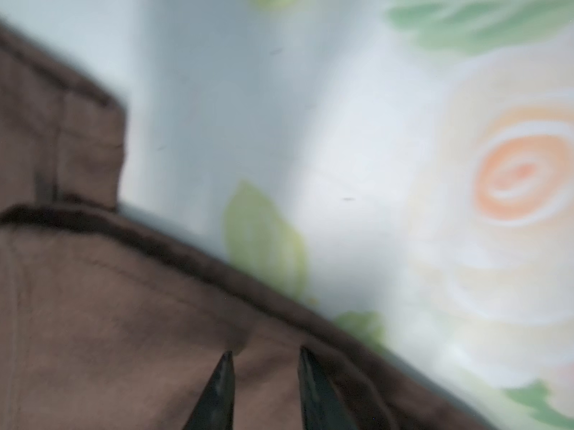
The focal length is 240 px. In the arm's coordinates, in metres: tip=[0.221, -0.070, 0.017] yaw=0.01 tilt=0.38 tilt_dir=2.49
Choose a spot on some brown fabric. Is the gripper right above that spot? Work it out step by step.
Brown fabric: at (121, 317)
Going straight down, the gripper lands at: (262, 354)
Gap right in the image ≈ -0.065 m
Gap up in the image ≈ 0.007 m
Image right, in the arm's axes = (cos(yaw), sin(yaw)) = (cos(0.01), sin(0.01)) = (1.000, 0.010)
Image up, in the arm's axes = (-sin(yaw), cos(yaw)) = (-0.010, 1.000)
Move = gap right × image right + gap up × image up = -0.065 × (1.000, 0.010) + 0.007 × (-0.010, 1.000) = (-0.065, 0.006) m
Goal = tip + move = (0.221, -0.070) + (-0.065, 0.006) = (0.156, -0.064) m
Length of the move = √((-0.065)² + 0.006²) = 0.065 m
Lined up (within 0.02 m)? 0.065 ≥ 0.02, so no
